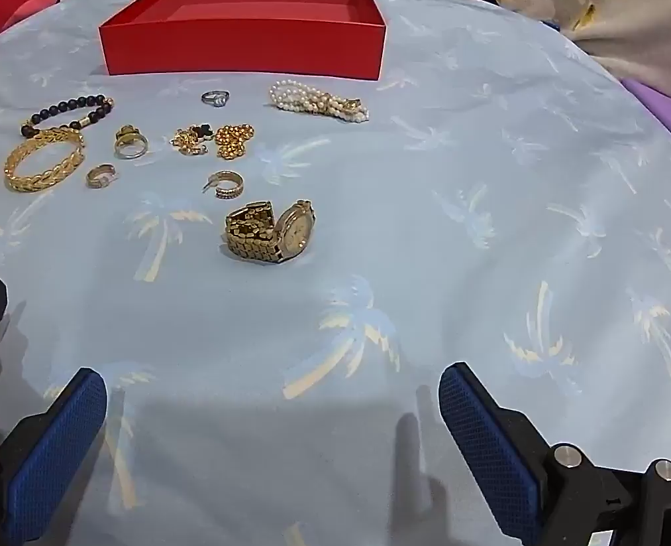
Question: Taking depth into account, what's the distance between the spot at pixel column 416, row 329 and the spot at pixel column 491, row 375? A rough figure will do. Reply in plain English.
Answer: I'd say 0.04 meters.

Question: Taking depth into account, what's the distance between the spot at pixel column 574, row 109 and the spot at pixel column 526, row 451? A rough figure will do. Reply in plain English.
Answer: I'd say 0.41 meters.

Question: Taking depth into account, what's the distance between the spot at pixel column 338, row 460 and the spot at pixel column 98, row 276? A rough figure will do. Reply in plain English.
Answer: I'd say 0.12 meters.

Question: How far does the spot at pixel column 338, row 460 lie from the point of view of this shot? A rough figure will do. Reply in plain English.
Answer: Roughly 0.12 meters from the viewpoint.

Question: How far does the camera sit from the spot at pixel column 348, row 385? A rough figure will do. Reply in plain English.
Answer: Looks like 0.14 meters.

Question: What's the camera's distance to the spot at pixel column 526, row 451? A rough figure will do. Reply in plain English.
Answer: Roughly 0.08 meters from the viewpoint.

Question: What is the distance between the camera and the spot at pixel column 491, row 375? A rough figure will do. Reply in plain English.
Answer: That's 0.15 meters.

